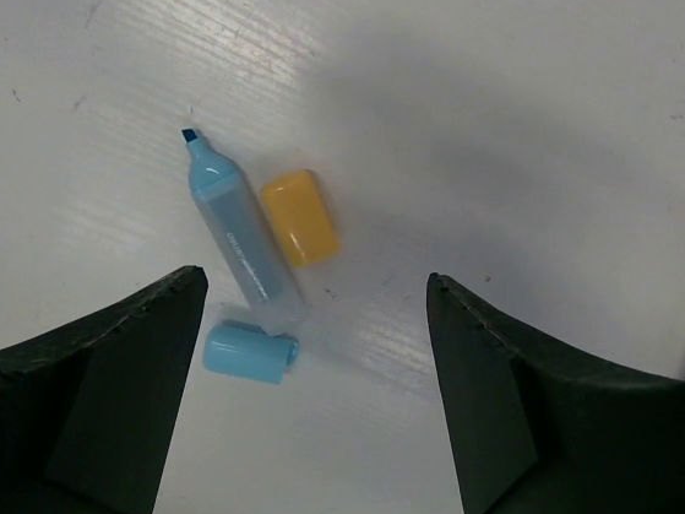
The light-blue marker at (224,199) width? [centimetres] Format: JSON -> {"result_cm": 2.4}
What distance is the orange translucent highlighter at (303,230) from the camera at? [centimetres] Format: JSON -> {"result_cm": 21.1}
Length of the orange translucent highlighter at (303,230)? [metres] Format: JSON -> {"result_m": 0.041}
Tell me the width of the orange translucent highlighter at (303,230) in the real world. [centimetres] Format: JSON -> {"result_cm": 2.5}
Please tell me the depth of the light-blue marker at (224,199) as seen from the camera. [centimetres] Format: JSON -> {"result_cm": 21.1}
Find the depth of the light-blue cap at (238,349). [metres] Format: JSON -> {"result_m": 0.227}
